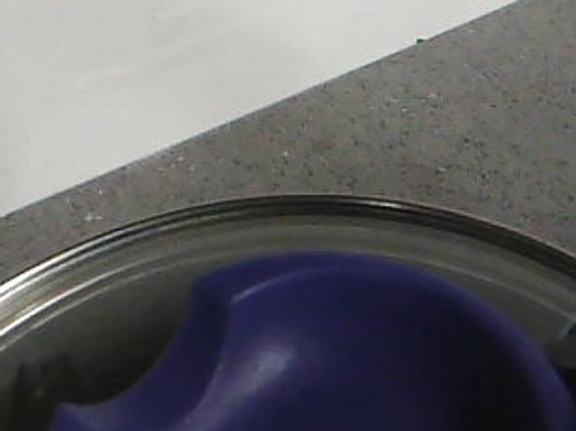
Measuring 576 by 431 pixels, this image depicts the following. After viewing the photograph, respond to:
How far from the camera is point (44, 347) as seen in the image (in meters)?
0.170

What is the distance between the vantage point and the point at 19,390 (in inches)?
4.14

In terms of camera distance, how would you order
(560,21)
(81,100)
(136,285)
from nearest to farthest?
(136,285)
(81,100)
(560,21)

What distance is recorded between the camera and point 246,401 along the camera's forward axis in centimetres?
10.0

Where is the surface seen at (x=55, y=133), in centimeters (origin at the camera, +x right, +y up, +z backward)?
(-9.8, 3.5, -39.2)

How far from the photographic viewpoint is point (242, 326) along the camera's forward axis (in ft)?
0.333

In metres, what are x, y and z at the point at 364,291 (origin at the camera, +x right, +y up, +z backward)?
(0.009, -0.008, -0.103)

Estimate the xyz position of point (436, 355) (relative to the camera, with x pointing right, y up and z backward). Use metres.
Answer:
(0.016, -0.015, -0.102)

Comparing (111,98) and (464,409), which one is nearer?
(464,409)

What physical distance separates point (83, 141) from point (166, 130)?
41 mm

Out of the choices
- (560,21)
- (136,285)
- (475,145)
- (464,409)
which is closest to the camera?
(464,409)

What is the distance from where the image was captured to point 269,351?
0.336ft

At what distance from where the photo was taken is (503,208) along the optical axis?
1.321 feet

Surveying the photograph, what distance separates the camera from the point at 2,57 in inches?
13.88

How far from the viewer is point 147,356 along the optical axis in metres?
0.169

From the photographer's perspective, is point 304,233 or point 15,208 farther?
point 15,208

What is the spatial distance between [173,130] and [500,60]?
0.574 ft

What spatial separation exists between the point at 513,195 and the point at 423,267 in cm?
23.6

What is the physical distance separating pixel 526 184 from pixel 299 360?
33.0 centimetres

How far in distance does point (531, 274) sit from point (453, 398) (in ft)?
0.290

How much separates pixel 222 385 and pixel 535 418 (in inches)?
1.29

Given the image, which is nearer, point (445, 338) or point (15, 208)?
point (445, 338)

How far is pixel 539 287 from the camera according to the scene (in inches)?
7.15
